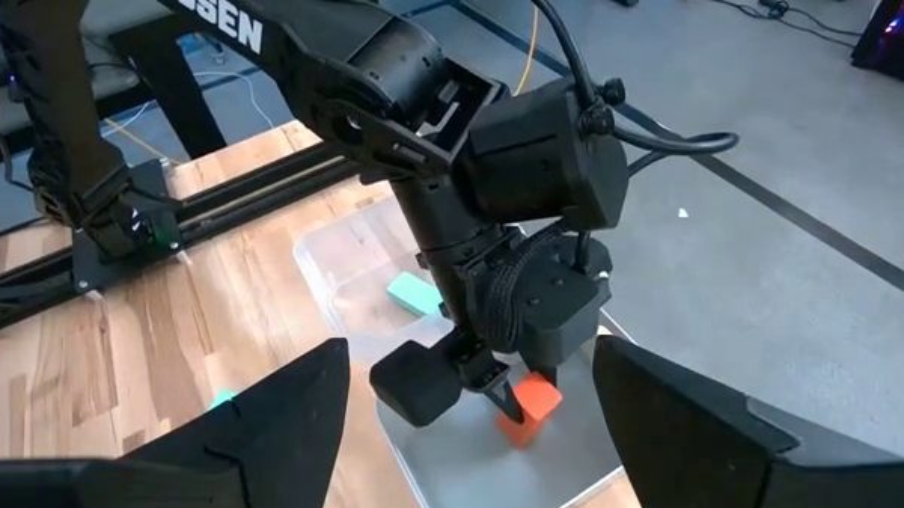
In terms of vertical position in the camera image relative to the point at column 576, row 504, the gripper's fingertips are further up.
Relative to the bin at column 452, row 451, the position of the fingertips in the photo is higher.
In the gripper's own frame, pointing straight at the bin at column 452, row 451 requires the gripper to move down.
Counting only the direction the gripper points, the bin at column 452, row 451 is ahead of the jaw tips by 24.5 cm.
